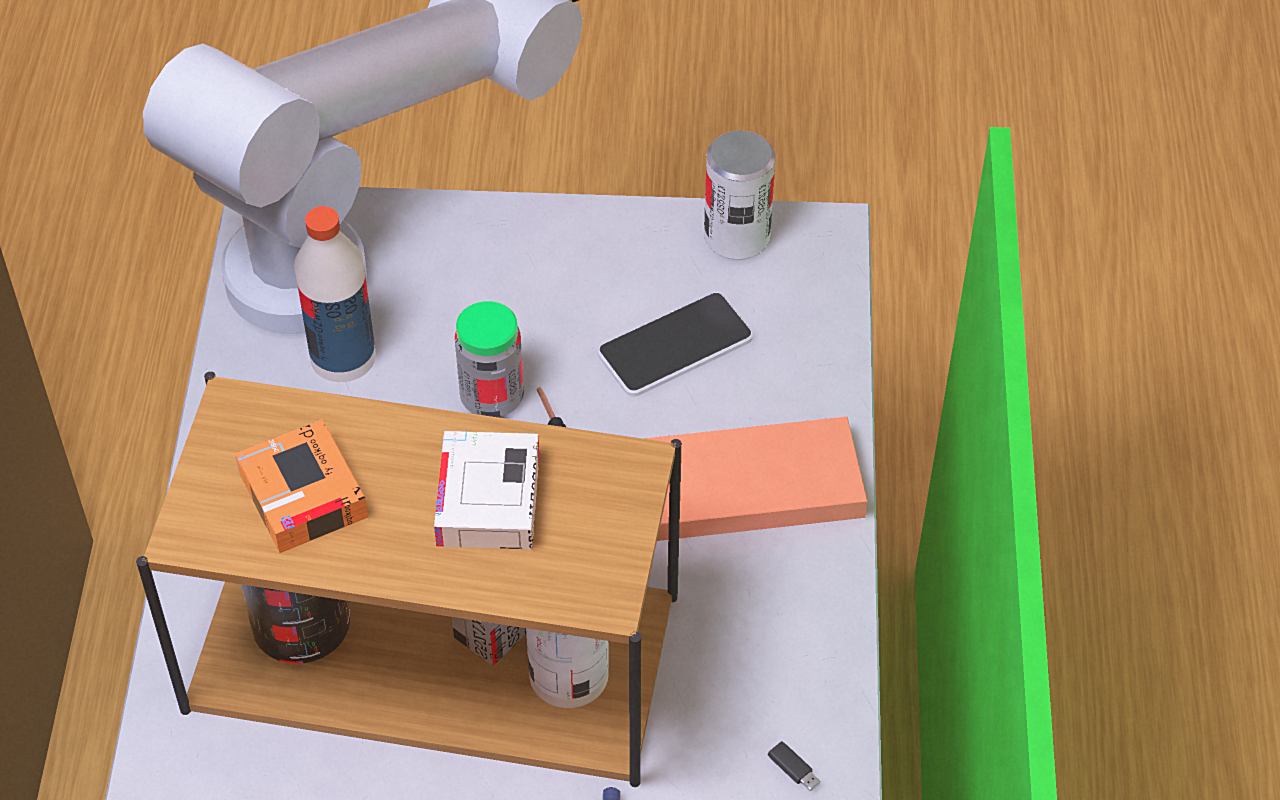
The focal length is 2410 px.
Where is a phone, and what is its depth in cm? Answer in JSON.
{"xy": [674, 344], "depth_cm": 230.6}
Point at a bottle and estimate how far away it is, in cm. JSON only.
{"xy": [334, 300], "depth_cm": 219.3}
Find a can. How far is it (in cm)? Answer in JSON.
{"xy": [739, 194], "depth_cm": 230.2}
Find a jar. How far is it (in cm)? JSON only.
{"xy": [489, 359], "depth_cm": 218.9}
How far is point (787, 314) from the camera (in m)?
2.340
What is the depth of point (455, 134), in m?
3.423
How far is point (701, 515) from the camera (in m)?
2.162
